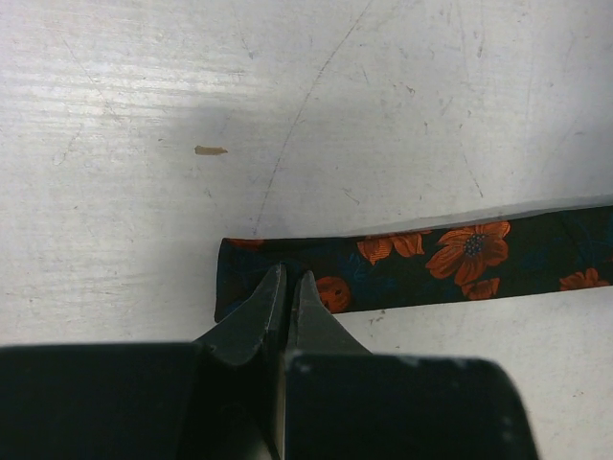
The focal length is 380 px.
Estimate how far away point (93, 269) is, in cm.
15.0
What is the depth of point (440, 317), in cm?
19.9
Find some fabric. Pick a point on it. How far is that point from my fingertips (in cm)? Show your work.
Where the fingertips would meet: pixel (291, 277), depth ≈ 14.9 cm
Fabric: pixel (554, 251), depth ≈ 19.6 cm
Forward = object depth - fingertip depth = 19.6 - 14.9 = 4.7 cm
Right of the fingertips ≈ 13.6 cm
Down from the fingertips ≈ -0.8 cm
Total distance = √(forward² + right² + down²) = √(4.7² + 13.6² + (-0.8)²) = 14.4 cm
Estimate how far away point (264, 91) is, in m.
0.150
